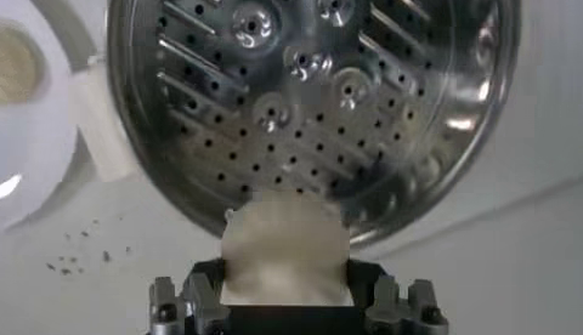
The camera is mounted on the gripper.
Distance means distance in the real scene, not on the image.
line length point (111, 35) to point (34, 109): 25.4 centimeters
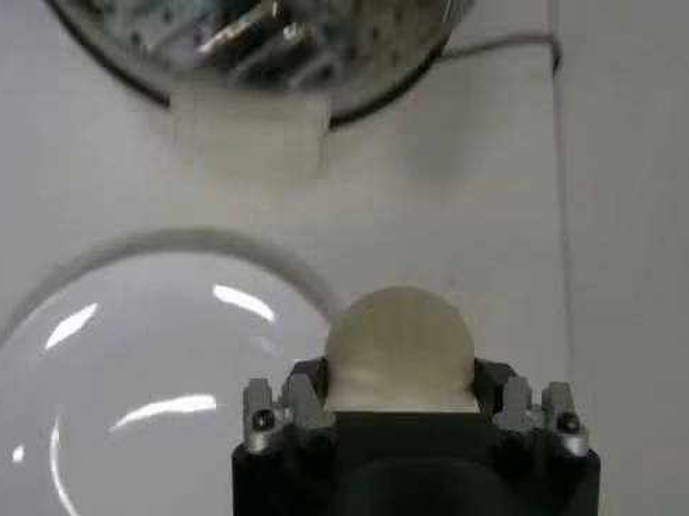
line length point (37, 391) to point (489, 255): 42.8 centimeters
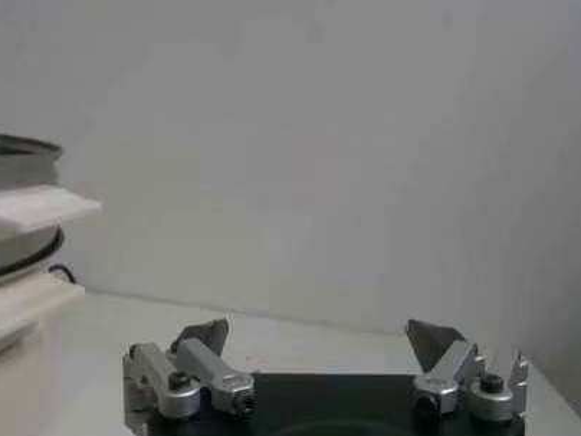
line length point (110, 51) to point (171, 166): 16.8 centimeters
